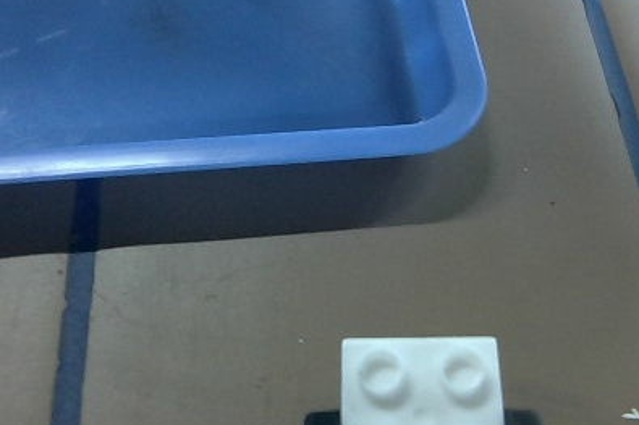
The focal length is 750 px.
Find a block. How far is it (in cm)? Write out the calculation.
Location: (421, 398)
Endpoints: (342, 424), (502, 420)
Size in pixels = sqrt((502 - 342)**2 + (424 - 420)**2) = 160 px
Actual size ~ 3.1 cm
Depth = focal length * actual size / size in pixels = 750 * 3.1 / 160 = 14.5 cm
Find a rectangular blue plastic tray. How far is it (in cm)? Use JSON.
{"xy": [44, 28], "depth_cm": 34.3}
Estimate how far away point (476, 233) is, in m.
0.310
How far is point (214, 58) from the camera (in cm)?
34.3
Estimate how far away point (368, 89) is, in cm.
34.2
